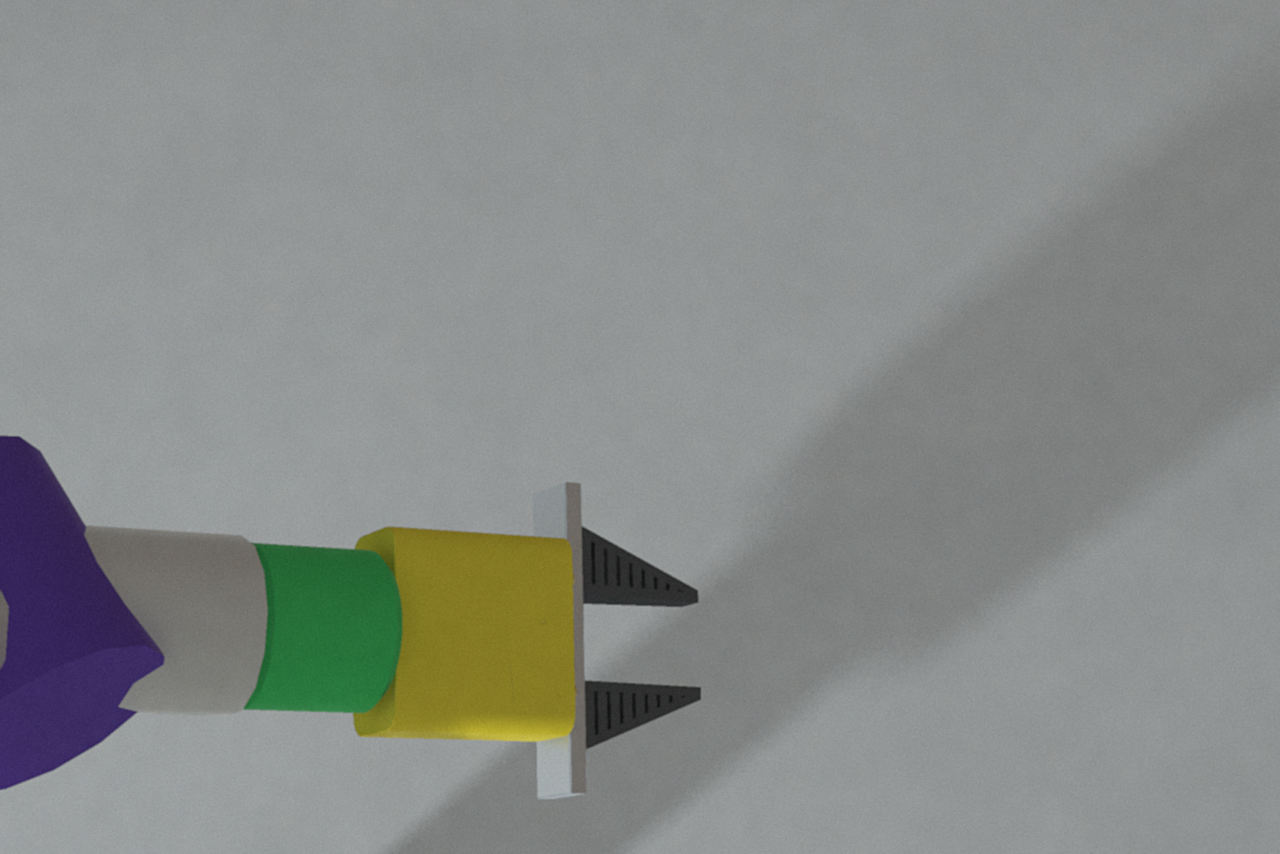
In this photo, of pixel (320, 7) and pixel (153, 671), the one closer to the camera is pixel (153, 671).
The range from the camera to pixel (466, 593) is 76.7 centimeters.
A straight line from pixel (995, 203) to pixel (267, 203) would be 32.6 centimeters long.
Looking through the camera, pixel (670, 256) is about 115.6 centimeters away.
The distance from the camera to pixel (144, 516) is 110.0 centimeters.
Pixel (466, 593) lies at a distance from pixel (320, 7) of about 51.2 centimeters.
